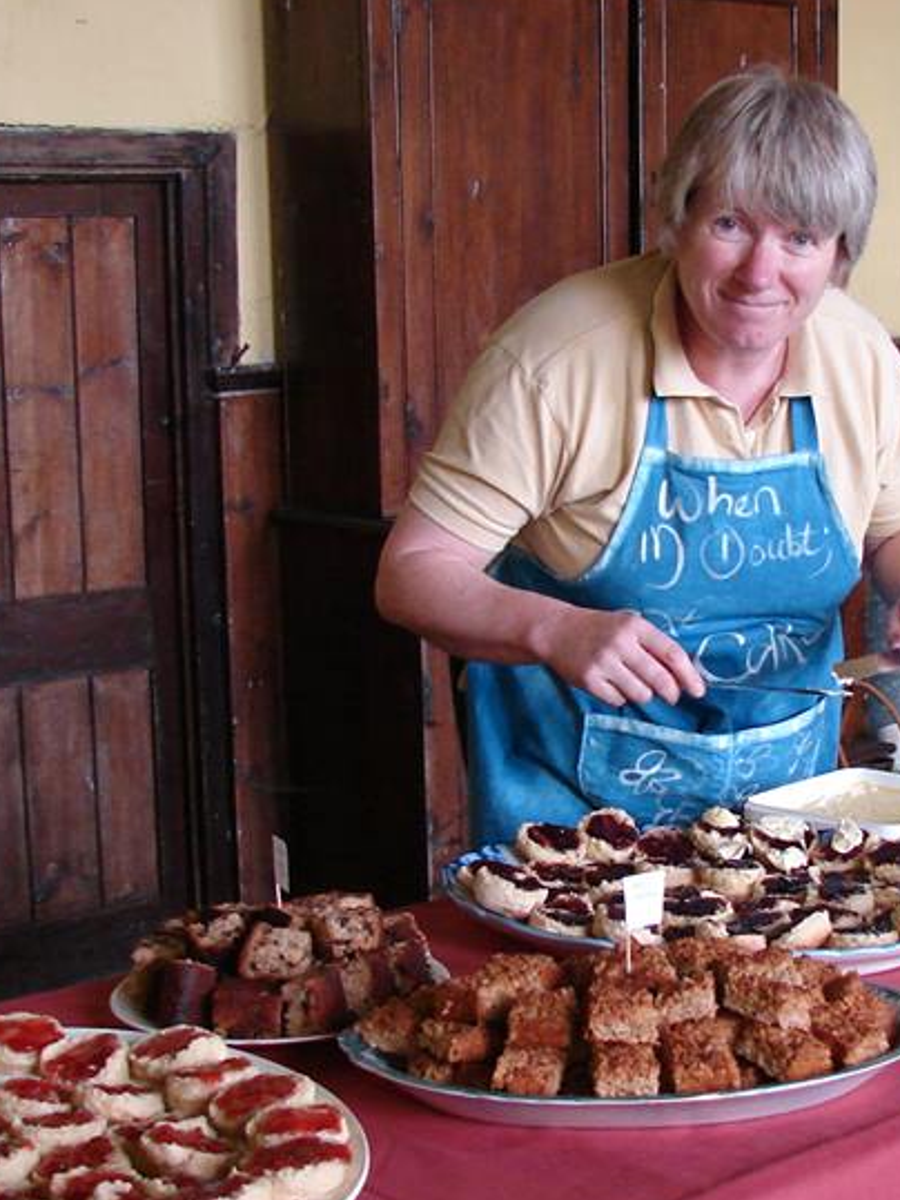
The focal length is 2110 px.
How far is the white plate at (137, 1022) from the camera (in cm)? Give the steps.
Opposite edges: (108, 1000), (447, 977)
Actual size ≈ 29.9 cm
Size in pixels = √((447 - 108)² + (1000 - 977)²) = 340 px
Distance from the camera = focal length × actual size / size in pixels = 2110 × 29.9 / 340 = 185.6 cm
